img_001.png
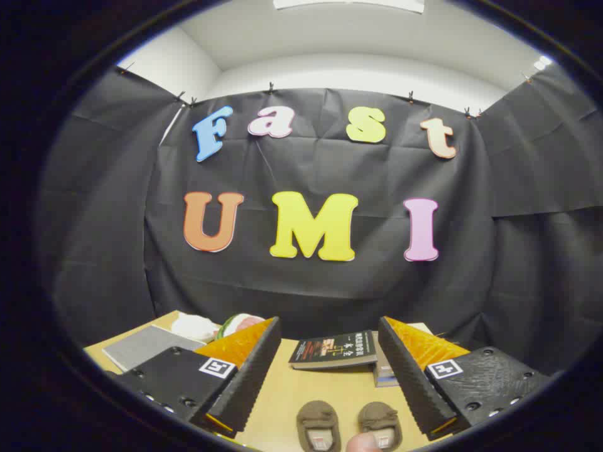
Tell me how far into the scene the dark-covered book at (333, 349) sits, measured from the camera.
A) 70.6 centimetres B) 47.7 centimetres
B) 47.7 centimetres

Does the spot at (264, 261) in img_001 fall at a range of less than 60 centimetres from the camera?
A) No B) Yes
A) No

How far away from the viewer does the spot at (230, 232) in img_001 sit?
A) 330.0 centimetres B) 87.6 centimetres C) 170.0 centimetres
B) 87.6 centimetres

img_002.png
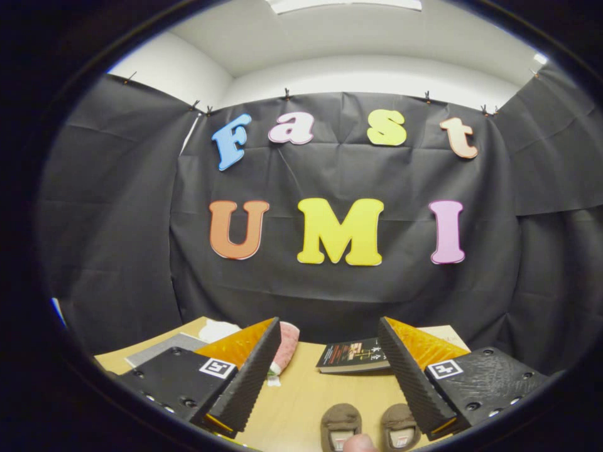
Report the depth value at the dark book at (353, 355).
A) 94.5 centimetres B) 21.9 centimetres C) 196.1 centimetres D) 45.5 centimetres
D) 45.5 centimetres

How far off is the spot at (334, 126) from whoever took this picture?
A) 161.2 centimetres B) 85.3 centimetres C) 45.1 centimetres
B) 85.3 centimetres

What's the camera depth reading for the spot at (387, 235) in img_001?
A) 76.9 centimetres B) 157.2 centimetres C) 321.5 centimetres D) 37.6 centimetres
A) 76.9 centimetres

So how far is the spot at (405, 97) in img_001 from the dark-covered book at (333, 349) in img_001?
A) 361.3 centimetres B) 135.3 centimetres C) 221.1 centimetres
B) 135.3 centimetres

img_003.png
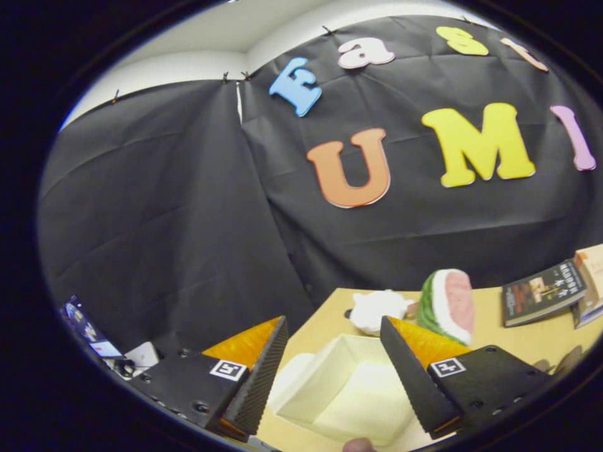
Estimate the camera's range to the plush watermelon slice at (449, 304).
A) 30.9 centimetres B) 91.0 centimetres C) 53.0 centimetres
A) 30.9 centimetres

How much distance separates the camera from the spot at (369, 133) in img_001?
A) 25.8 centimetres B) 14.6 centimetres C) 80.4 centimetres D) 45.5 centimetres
C) 80.4 centimetres

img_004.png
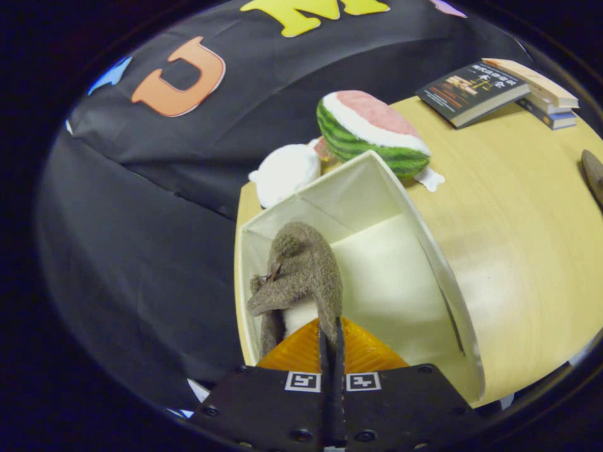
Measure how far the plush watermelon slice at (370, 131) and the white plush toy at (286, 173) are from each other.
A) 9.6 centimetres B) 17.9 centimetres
B) 17.9 centimetres

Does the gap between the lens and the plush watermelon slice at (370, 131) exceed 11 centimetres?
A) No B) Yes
B) Yes

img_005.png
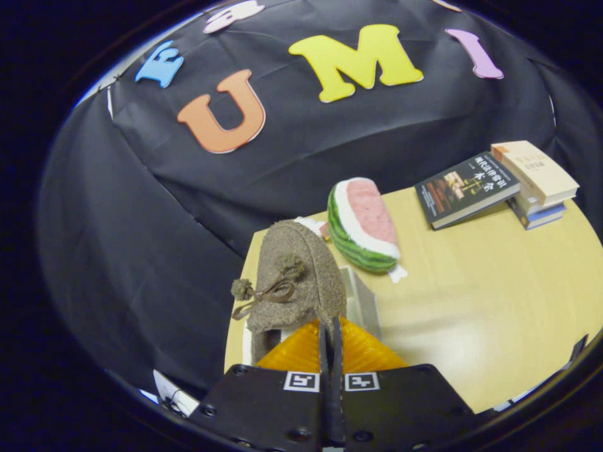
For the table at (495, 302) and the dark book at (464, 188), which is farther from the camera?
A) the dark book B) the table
A) the dark book

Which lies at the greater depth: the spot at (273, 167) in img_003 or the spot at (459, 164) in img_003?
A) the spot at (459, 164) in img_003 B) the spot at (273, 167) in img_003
B) the spot at (273, 167) in img_003

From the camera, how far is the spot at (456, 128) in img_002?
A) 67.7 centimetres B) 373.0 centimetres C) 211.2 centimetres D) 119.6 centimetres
A) 67.7 centimetres

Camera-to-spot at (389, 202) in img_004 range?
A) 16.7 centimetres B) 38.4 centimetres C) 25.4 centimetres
C) 25.4 centimetres

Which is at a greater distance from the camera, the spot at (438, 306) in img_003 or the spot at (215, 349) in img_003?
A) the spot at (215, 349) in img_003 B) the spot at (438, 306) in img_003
B) the spot at (438, 306) in img_003

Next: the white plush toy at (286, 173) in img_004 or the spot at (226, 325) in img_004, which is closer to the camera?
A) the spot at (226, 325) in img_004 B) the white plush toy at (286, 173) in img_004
B) the white plush toy at (286, 173) in img_004

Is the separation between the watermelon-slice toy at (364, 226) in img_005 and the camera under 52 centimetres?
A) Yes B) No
A) Yes

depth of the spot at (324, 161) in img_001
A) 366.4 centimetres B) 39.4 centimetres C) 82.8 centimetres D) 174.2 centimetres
C) 82.8 centimetres

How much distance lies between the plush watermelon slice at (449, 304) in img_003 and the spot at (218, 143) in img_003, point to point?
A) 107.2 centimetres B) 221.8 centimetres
A) 107.2 centimetres

